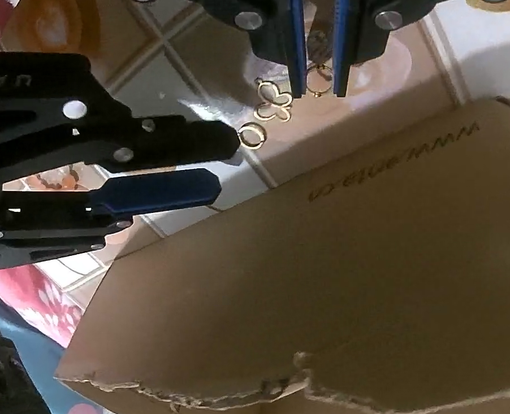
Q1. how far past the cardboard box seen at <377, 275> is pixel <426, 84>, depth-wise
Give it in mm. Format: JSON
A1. {"answer_mm": 28}

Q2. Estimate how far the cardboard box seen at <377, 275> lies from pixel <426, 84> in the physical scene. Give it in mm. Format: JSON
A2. {"answer_mm": 81}

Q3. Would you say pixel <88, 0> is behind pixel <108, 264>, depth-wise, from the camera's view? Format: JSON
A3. {"answer": false}

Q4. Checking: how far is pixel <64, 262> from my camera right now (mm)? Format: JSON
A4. {"answer_mm": 297}

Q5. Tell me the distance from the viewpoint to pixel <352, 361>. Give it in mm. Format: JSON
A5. {"answer_mm": 76}

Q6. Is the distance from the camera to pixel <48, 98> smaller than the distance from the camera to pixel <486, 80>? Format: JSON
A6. {"answer": true}

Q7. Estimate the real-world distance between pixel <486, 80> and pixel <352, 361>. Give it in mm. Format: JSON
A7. {"answer_mm": 116}

